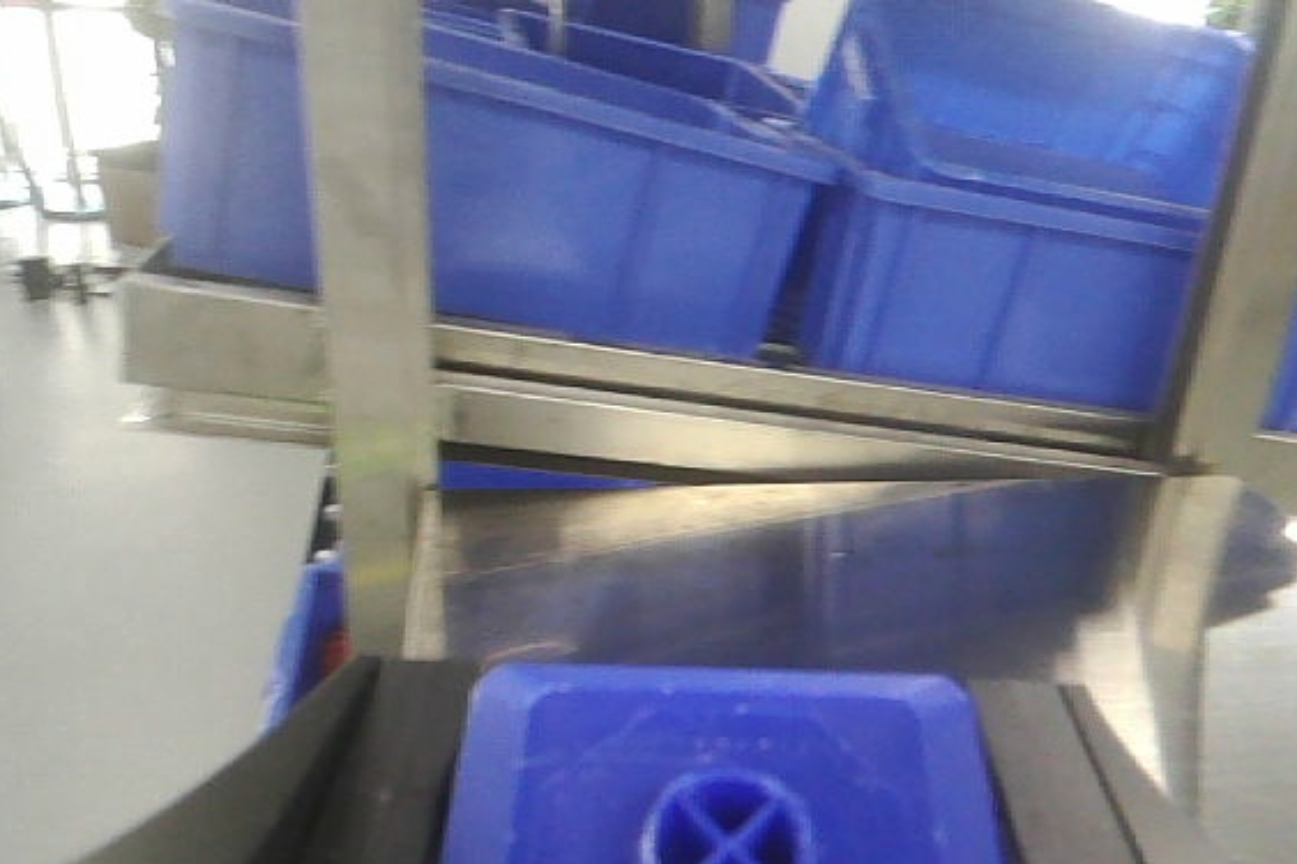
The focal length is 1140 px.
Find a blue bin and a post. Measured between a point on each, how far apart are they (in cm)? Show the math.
Blue bin: at (607, 208), depth ≈ 82.5 cm
Post: at (360, 44), depth ≈ 62.6 cm
Gap in the image plane ≈ 12.6 cm
Depth gap = 82.5 - 62.6 = 19.9 cm
Straight-line distance = sqrt(gap in the image plane^2 + depth gap^2) = sqrt(12.6^2 + 19.9^2) = 23.6 cm
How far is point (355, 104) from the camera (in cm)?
63.8
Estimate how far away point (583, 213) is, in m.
0.822
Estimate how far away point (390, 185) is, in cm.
65.9
